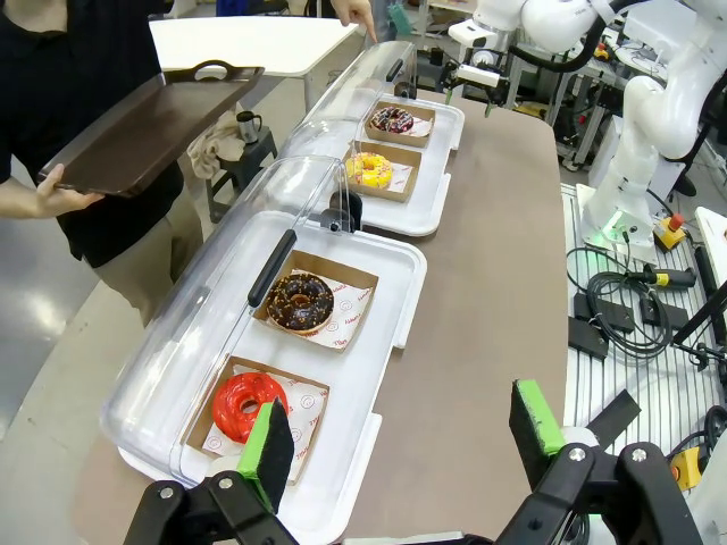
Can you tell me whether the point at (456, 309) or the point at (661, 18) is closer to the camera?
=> point at (456, 309)
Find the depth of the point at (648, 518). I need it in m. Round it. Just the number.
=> 0.07
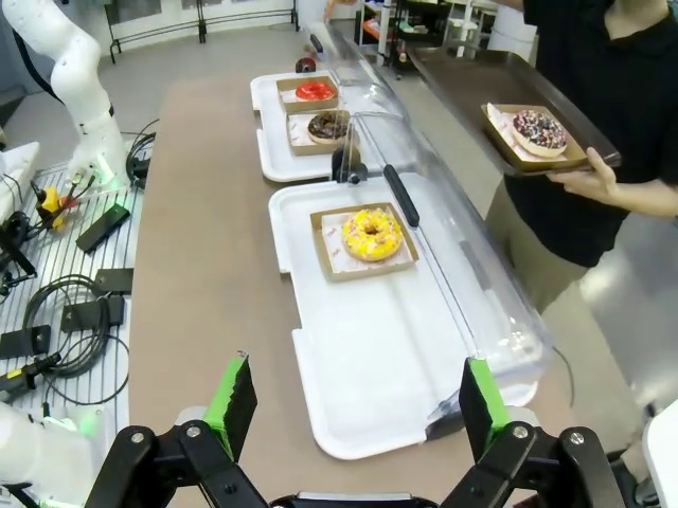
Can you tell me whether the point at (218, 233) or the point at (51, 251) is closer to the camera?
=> point at (218, 233)
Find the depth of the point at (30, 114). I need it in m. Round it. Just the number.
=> 2.57
